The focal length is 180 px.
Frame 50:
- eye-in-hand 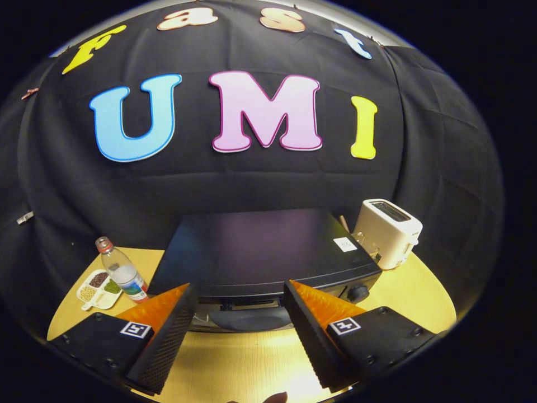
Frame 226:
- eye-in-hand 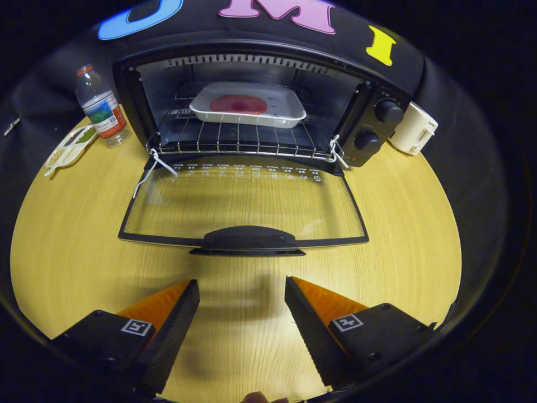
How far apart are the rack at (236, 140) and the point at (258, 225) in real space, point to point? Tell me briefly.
~13.1 centimetres

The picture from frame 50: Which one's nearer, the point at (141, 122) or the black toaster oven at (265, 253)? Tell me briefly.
The black toaster oven at (265, 253), I think.

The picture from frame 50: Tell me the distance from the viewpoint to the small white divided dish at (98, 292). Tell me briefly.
Its depth is about 25.6 centimetres.

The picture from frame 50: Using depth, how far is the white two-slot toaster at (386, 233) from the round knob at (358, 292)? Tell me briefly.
I'd say 31.4 centimetres.

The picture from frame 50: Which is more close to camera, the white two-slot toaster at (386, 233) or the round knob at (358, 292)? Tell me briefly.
It's the round knob.

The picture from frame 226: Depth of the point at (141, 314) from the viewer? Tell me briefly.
Approximately 6.7 centimetres.

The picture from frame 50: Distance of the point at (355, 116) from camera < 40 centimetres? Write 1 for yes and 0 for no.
0

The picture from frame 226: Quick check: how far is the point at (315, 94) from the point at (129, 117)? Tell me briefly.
Approximately 30.5 centimetres.

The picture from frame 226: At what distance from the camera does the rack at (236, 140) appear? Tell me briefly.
It's roughly 22.9 centimetres from the lens.

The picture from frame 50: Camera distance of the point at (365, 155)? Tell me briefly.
67.7 centimetres.

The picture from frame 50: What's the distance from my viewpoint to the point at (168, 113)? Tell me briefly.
42.2 centimetres, roughly.

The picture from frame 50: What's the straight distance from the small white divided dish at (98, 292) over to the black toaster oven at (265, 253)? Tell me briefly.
About 46.2 centimetres, straight-line.

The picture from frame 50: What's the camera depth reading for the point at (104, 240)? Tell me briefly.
The point at (104, 240) sits about 21.5 centimetres away.

